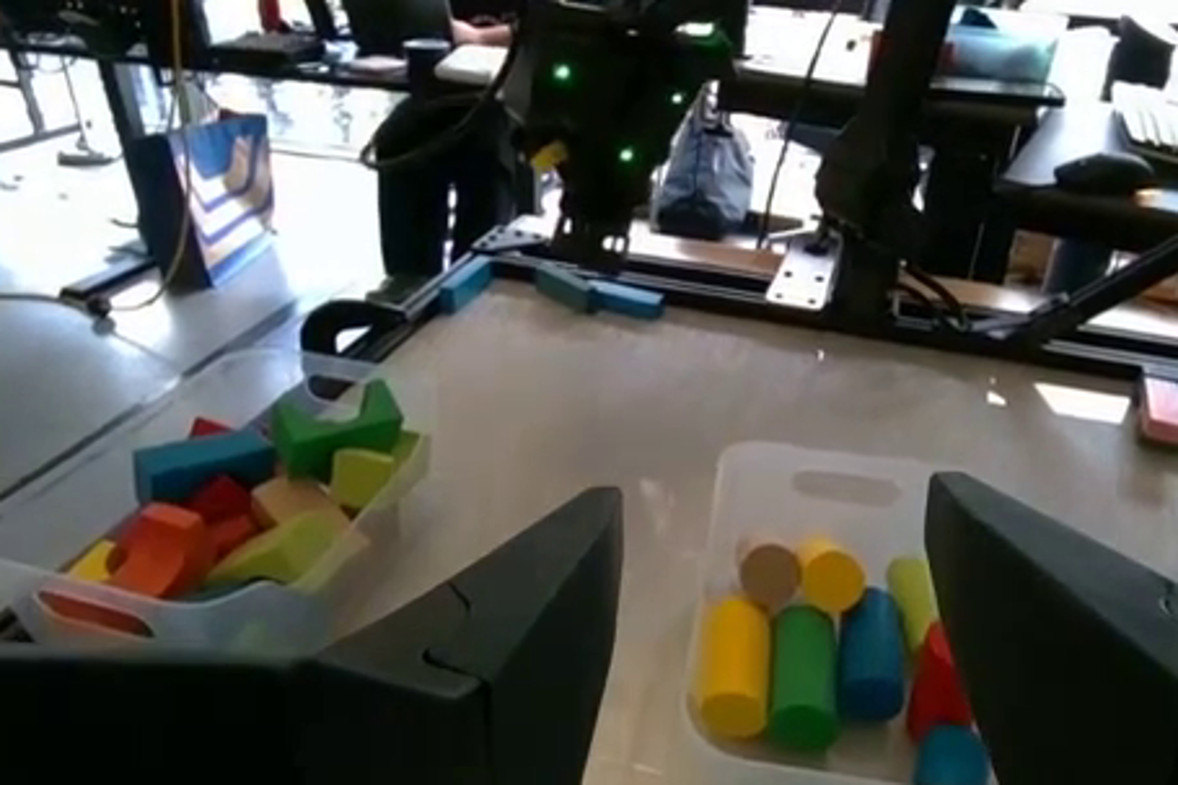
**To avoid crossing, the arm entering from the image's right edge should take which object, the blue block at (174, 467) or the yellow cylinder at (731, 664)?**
the yellow cylinder

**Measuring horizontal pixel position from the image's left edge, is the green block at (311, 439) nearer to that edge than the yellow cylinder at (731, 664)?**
yes

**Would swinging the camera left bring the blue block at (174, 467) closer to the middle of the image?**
yes

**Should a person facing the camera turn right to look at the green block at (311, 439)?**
yes

